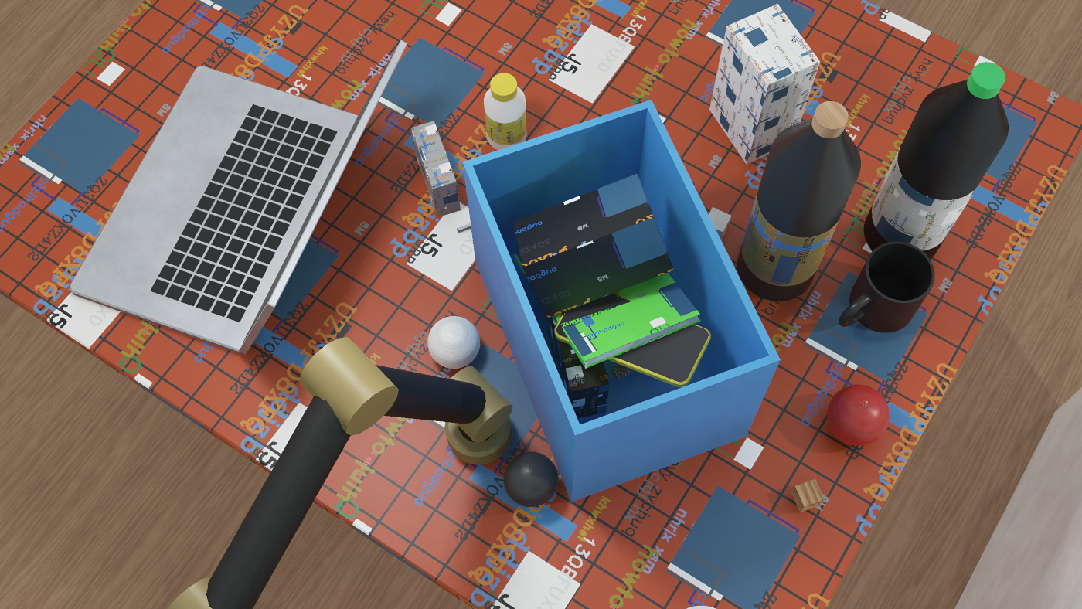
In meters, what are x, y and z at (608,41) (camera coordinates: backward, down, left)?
(-1.543, -0.326, -0.084)

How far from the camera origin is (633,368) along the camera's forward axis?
1.201 meters

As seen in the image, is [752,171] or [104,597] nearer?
[752,171]

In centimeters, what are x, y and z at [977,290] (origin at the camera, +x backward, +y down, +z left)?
(-139.9, -1.6, -49.0)

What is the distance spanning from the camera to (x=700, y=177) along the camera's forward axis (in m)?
1.462

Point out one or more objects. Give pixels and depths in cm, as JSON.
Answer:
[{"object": "ball", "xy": [530, 479], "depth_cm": 125.5}, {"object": "bottle", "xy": [505, 112], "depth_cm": 140.7}]

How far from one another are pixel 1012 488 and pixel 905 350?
0.834 m

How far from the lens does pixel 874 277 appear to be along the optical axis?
140.2cm

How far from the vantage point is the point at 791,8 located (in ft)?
5.121

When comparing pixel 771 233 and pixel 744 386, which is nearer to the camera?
pixel 744 386

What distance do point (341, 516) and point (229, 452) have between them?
0.865 metres

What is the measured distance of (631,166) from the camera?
1.338 m

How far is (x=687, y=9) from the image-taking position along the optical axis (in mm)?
1562

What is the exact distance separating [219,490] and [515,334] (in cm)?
98.3

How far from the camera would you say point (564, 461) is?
1240mm

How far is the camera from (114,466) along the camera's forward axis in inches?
82.49

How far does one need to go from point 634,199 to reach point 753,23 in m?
0.288

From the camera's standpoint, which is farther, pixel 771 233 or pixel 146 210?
pixel 146 210
